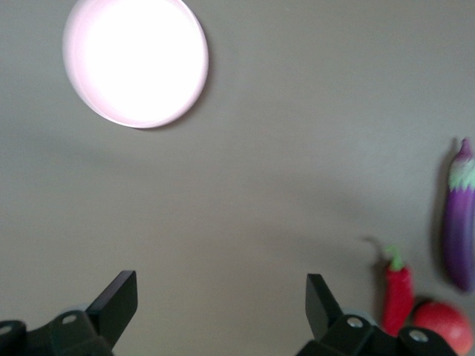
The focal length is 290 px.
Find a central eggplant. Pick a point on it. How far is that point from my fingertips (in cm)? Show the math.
Where the fingertips would meet: pixel (221, 289), depth ≈ 16.4 cm
Central eggplant: pixel (459, 223), depth ≈ 43.8 cm
Ahead = object depth - fingertip depth = 43.8 - 16.4 = 27.4 cm
Right of the fingertips ≈ 34.9 cm
Down from the fingertips ≈ 0.3 cm
Straight-line distance = √(ahead² + right² + down²) = √(27.4² + 34.9² + 0.3²) = 44.4 cm
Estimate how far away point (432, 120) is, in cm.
43.7
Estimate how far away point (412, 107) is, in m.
0.434
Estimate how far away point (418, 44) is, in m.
0.419
